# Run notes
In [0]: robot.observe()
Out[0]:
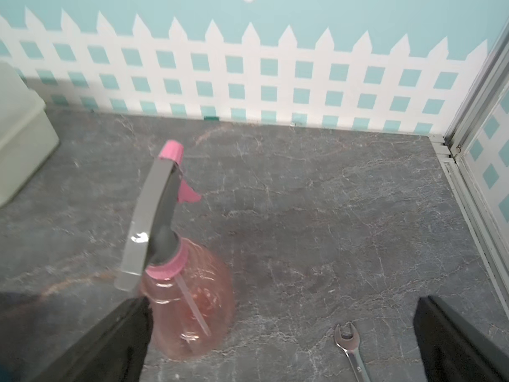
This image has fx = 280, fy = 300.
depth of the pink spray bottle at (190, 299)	23.6 cm
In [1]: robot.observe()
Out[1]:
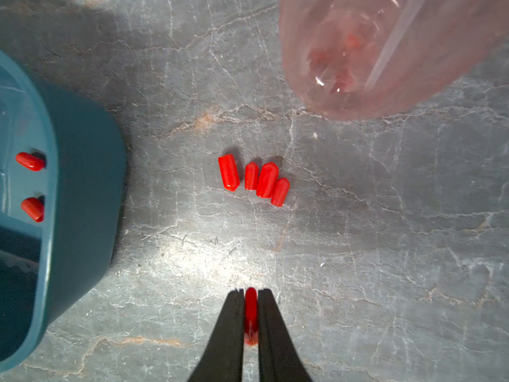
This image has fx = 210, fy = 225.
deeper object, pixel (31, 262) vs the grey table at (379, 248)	pixel (31, 262)
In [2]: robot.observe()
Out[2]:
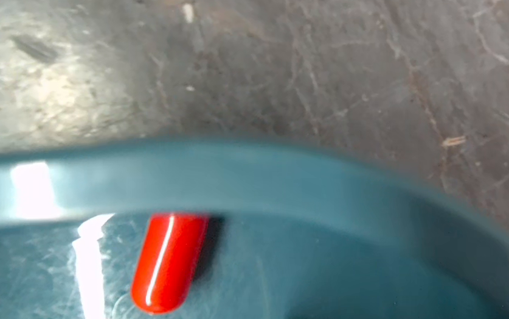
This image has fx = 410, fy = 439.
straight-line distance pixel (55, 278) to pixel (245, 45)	6.8 cm
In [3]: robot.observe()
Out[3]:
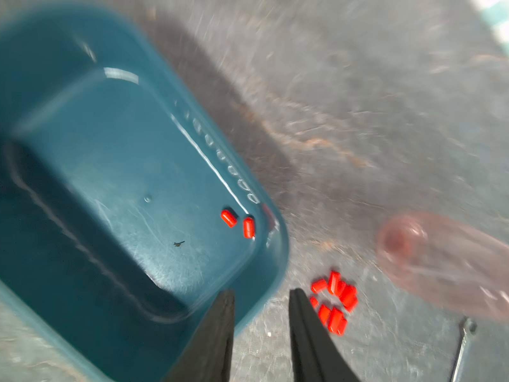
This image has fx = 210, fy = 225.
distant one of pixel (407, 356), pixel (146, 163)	pixel (407, 356)
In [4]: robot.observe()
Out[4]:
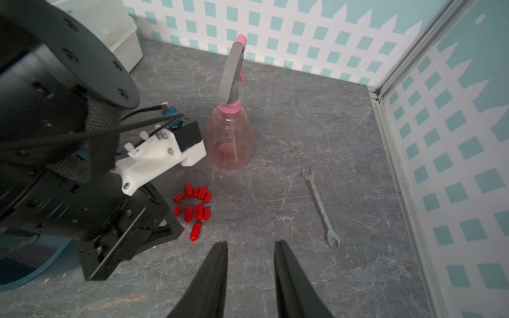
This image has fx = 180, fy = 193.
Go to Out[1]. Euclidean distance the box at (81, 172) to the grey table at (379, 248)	18.8 cm
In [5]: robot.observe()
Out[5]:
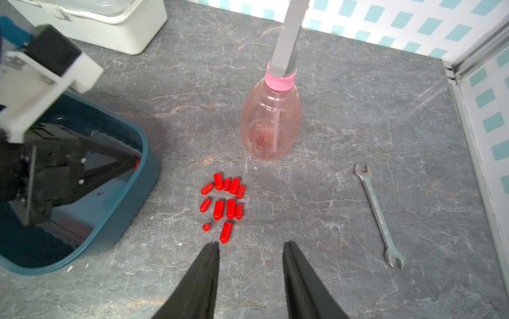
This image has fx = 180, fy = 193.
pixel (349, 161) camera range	29.4 cm
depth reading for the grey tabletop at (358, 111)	34.0 cm
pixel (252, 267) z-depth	22.6 cm
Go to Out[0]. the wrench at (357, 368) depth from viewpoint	28.1 cm
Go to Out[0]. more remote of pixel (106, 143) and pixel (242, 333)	pixel (106, 143)
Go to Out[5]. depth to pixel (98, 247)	19.6 cm
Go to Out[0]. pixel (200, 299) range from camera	24.4 cm
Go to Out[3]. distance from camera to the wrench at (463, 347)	28.9 cm
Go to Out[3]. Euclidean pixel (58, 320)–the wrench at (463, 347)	45.7 cm
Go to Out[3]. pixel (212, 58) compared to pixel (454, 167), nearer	pixel (212, 58)
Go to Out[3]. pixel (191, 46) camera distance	21.6 cm
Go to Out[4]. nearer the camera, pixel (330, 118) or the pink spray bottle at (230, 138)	the pink spray bottle at (230, 138)
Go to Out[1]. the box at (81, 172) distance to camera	11.2 cm
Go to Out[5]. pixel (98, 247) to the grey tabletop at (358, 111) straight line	43.6 cm
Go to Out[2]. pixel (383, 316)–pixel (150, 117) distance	7.2 cm
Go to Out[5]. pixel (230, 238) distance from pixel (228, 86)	25.2 cm
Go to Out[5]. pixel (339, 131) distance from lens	31.7 cm
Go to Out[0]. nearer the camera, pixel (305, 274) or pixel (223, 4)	pixel (305, 274)
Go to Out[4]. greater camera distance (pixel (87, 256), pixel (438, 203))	pixel (438, 203)
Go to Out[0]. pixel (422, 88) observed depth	44.2 cm
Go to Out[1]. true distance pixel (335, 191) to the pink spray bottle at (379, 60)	8.0 cm
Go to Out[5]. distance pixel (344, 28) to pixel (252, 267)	53.5 cm
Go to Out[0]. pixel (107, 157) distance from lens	47.1 cm
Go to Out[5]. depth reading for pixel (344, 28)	44.7 cm
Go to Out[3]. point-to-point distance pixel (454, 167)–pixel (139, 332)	41.1 cm
